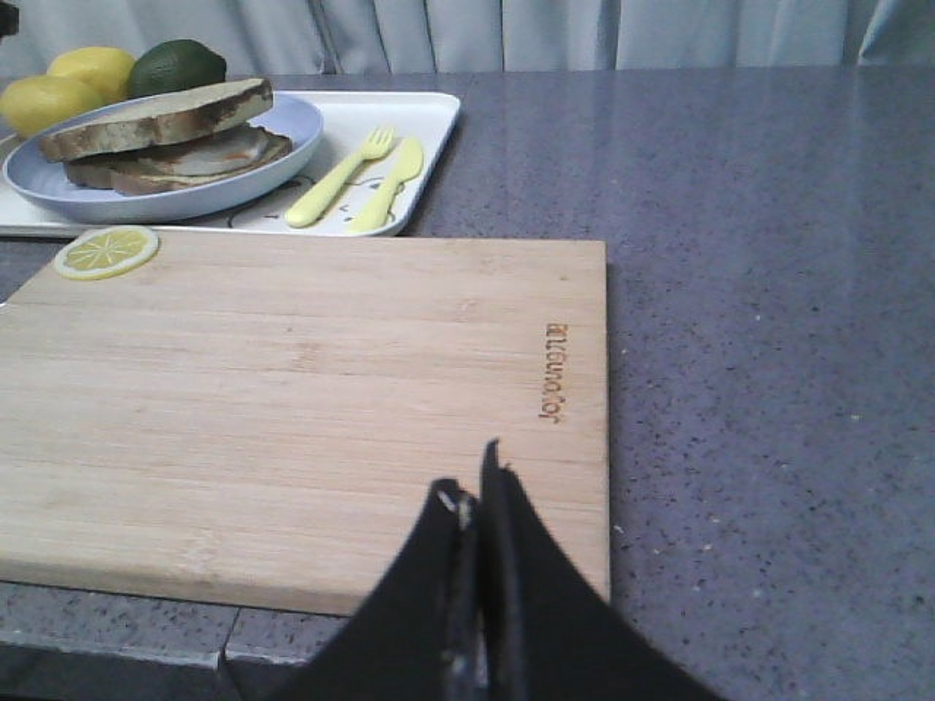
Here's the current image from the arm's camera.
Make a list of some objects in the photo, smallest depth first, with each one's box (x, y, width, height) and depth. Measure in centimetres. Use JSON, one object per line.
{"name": "wooden cutting board", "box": [0, 231, 609, 382], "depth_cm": 31.3}
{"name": "lemon slice", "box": [53, 225, 106, 55], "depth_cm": 43.2}
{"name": "sandwich", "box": [38, 77, 254, 119], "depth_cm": 47.3}
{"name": "yellow plastic fork", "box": [285, 127, 109, 101], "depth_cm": 48.8}
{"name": "light blue plate", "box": [3, 92, 320, 131], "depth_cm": 51.7}
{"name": "yellow plastic knife", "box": [348, 137, 76, 95], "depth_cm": 54.6}
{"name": "yellow lemon", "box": [0, 74, 105, 63], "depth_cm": 59.2}
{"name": "green avocado", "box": [129, 39, 97, 59], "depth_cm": 62.2}
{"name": "yellow lemon", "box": [47, 47, 87, 57], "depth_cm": 64.2}
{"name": "white tray", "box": [0, 91, 460, 147], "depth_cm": 65.0}

